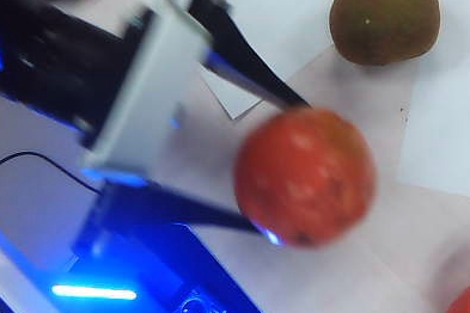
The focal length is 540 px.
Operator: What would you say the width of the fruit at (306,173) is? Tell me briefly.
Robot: Something like 0.073 meters.
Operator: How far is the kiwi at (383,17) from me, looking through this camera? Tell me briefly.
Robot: It's 0.345 meters away.
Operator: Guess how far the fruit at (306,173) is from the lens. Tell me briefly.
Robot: Depth: 0.266 meters.
